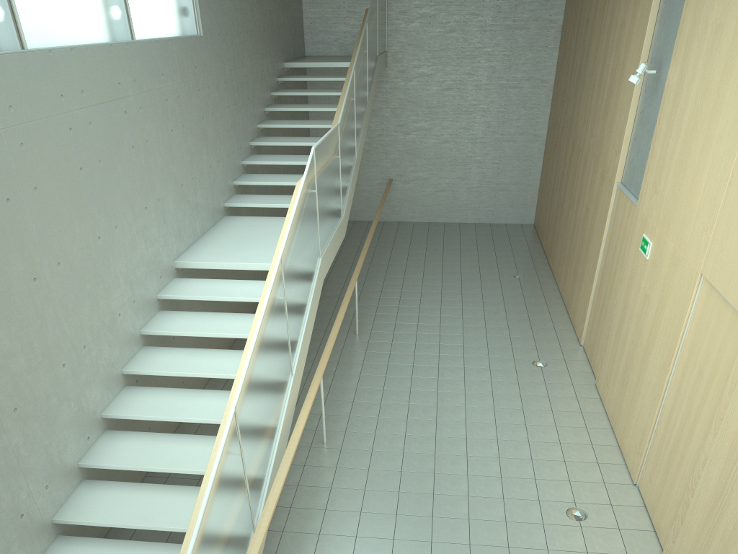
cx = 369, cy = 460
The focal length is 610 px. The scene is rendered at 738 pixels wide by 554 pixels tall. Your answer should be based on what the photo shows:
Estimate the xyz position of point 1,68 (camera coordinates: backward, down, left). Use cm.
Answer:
(-376, -240, 226)

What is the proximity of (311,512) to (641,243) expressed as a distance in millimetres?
4112

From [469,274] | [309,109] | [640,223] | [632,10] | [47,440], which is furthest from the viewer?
[469,274]

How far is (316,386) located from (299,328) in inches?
21.7

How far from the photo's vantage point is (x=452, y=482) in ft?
19.3

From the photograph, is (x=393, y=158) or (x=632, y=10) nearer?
(x=632, y=10)

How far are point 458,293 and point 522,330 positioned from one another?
5.33 feet

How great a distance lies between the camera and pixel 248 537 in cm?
422

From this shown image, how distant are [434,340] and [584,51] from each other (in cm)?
499

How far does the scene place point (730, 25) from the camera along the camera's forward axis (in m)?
4.33

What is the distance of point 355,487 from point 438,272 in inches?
240

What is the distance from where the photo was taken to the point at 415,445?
6378mm

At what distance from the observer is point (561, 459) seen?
20.2ft

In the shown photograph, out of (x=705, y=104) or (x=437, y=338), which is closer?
(x=705, y=104)

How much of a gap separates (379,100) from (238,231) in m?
6.61

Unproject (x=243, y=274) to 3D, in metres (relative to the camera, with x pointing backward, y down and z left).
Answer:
(-8.67, -2.63, 1.78)

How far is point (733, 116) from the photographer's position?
4.21m

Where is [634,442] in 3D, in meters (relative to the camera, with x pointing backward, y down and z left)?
(-5.85, -0.17, -2.54)

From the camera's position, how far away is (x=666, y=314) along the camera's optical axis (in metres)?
5.23

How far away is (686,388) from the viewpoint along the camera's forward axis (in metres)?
4.80

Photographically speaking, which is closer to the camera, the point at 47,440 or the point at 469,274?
the point at 47,440

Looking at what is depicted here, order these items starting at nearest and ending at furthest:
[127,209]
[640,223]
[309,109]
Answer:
[127,209] < [640,223] < [309,109]

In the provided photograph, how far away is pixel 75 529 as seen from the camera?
191 inches
